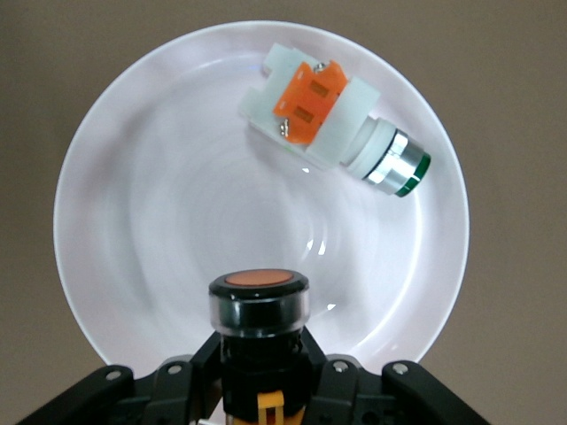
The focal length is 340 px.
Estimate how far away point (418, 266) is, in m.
0.17
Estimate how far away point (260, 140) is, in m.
0.17
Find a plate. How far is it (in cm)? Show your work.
Pixel: (115, 220)
Opposite edges: (55, 201), (466, 194)
Size in pixels = sqrt((466 - 55)^2 + (201 - 194)^2) = 411 px
Physical size ≈ 18.2 cm
Distance from the camera = focal length * physical size / size in pixels = 340 * 18.2 / 411 = 15.1 cm
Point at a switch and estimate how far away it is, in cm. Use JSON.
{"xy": [259, 305], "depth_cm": 10.6}
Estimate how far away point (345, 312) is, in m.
0.17
